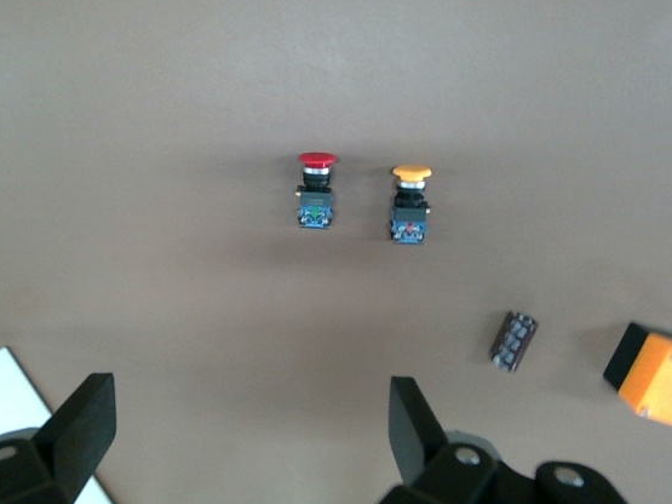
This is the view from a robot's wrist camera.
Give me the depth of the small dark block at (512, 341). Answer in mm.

about 521 mm

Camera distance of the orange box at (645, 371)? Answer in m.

about 0.49 m

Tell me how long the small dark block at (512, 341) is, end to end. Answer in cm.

about 7 cm

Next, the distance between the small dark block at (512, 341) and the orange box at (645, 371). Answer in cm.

about 13 cm

